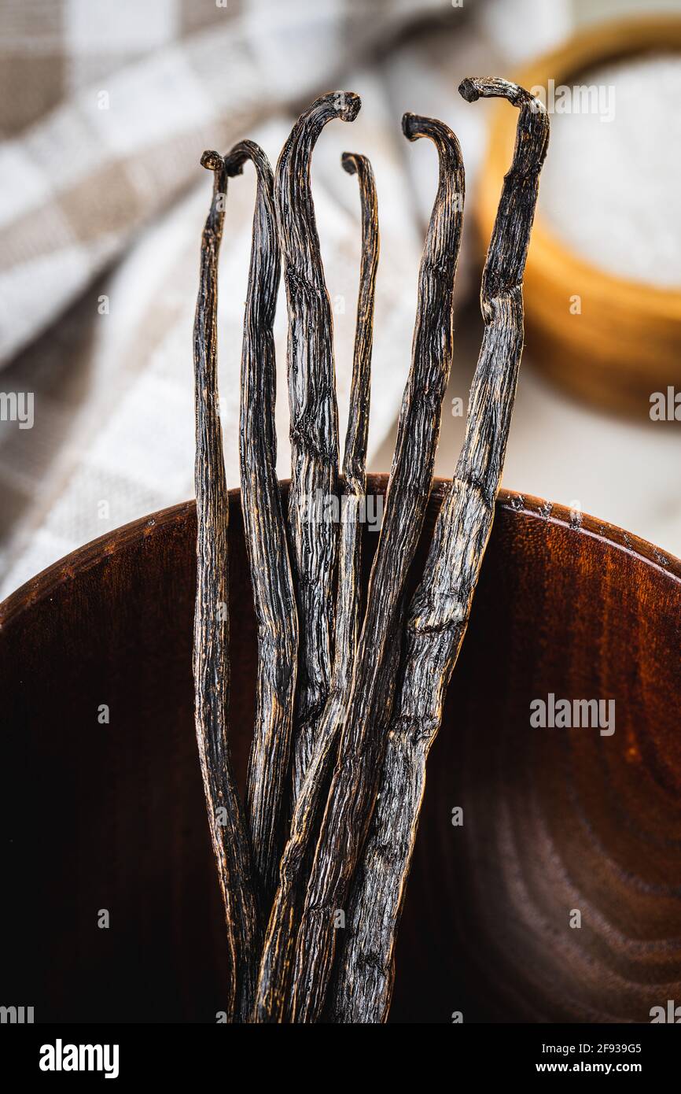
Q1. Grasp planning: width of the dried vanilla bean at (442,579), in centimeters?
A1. 0.7

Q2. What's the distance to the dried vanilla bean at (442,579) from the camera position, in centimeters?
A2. 20.9

